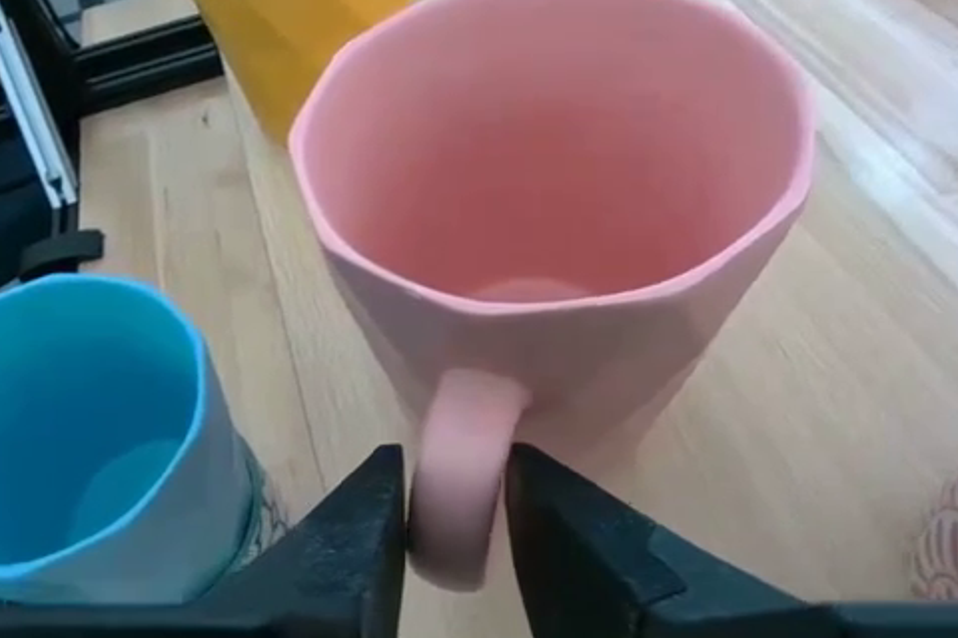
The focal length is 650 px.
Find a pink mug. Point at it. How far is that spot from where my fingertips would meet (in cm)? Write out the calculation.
Where the fingertips would meet: pixel (458, 469), depth ~ 10.9 cm
Pink mug: pixel (553, 140), depth ~ 15.8 cm
Forward = object depth - fingertip depth = 15.8 - 10.9 = 4.9 cm
Right of the fingertips ~ 2.8 cm
Down from the fingertips ~ -7.2 cm
Total distance = sqrt(forward**2 + right**2 + down**2) = sqrt(4.9**2 + 2.8**2 + (-7.2)**2) = 9.1 cm
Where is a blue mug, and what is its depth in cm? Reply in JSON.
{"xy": [60, 483], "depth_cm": 22.4}
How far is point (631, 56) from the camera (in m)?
0.136
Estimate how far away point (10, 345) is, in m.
0.189
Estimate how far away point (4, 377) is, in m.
0.193
